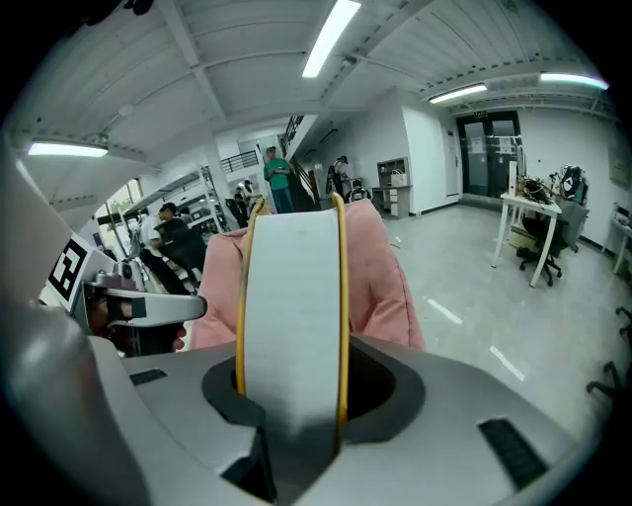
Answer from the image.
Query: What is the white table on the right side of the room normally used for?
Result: It is normally used for working at or putting things on.
Query: Need to know the nearer one: the spot at pixel (304, 152) or the spot located at (380, 267).
Result: spot located at (380, 267)
Query: Judging from the image, how far is the spot at pixel (277, 132) from the spot located at (380, 267)? [cm] Number only.
Result: 509
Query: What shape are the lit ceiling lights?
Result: Long, thin rectangles
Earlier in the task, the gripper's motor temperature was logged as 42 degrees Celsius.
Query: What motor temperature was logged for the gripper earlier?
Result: The gripper's motor temperature was logged as 42 degrees Celsius.
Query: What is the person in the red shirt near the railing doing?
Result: That person's shirt is green, not red; they seem to be standing.
Query: Looking at this photo, would you say the spot at pixel (301, 149) is nearer to the camera than the spot at pixel (443, 216)?
Result: no
